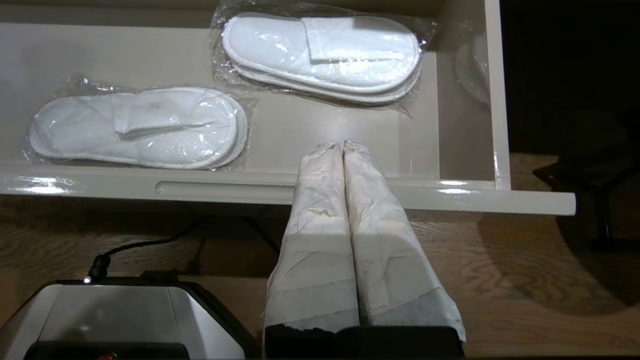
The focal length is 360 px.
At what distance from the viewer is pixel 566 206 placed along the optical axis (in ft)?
0.935

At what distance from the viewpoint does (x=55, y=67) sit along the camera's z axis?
0.505m

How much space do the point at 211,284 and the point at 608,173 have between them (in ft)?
3.300

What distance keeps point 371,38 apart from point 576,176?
2.339 ft

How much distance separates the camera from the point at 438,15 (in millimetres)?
517

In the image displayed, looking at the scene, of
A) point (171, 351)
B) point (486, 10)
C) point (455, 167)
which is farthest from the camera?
point (171, 351)

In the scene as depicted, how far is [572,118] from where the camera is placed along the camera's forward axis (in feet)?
3.050

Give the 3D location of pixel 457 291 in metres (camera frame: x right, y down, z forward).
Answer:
(0.322, 0.263, 0.856)

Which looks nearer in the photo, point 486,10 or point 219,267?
point 486,10

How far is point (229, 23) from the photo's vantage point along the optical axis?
0.491 meters

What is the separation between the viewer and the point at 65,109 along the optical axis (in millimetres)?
455

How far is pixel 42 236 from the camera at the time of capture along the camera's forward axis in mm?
840

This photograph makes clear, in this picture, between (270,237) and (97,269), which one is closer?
(97,269)

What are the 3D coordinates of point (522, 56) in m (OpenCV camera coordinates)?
(0.529, -0.323, 0.950)

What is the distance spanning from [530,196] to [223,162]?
1.141ft

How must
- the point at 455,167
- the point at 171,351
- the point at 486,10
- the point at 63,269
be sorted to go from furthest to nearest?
the point at 63,269 → the point at 171,351 → the point at 455,167 → the point at 486,10

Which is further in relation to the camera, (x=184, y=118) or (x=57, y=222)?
(x=57, y=222)

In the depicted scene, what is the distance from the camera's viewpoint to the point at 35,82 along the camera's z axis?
50.0 centimetres

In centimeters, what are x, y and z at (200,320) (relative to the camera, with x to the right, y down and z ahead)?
(-19.8, 23.1, 58.6)

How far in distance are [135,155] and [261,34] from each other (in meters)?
0.232

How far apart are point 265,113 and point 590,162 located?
0.667 meters

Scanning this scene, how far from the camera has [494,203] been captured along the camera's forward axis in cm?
28.8

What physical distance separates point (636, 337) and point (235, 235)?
966mm
